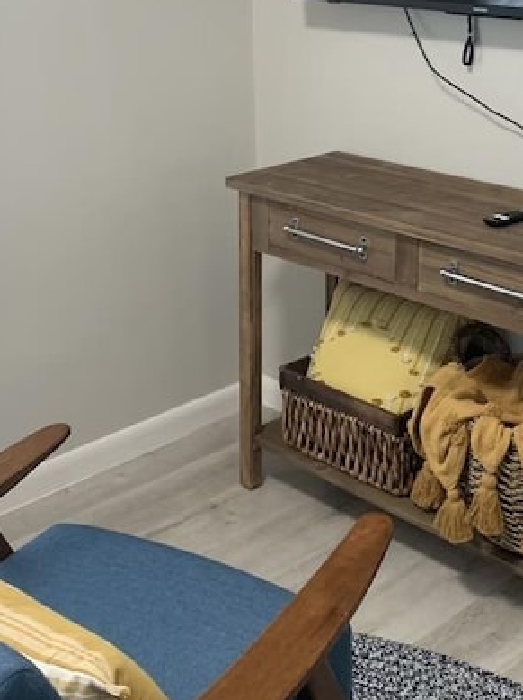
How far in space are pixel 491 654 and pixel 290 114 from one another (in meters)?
1.46

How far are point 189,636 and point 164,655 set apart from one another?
0.05 m

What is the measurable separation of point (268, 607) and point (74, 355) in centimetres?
133

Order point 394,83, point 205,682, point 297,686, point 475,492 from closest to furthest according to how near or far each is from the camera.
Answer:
point 297,686
point 205,682
point 475,492
point 394,83

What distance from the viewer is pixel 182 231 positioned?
10.4ft

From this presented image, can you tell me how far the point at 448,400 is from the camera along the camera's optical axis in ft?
8.16

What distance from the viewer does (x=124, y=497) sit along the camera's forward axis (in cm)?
305

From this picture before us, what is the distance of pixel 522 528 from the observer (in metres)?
2.40

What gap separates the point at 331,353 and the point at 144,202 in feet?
2.11

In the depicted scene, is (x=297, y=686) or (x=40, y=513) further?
(x=40, y=513)

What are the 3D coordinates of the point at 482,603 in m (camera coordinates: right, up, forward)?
(0.46, -0.53, 2.60)

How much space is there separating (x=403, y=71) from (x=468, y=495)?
102 cm

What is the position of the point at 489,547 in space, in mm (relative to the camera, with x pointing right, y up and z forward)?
(464, -399, 2515)

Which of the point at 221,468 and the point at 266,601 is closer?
the point at 266,601

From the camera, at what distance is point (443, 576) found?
8.85 feet

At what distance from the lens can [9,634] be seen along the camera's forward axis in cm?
135

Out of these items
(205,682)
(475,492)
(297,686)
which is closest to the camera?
(297,686)

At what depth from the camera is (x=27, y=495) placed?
9.88ft

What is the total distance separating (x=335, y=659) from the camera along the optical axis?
1.75 m

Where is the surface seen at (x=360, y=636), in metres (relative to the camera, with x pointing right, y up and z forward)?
(0.20, -0.57, 2.50)

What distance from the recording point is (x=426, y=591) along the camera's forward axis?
2.65 m

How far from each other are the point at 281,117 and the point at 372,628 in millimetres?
1364
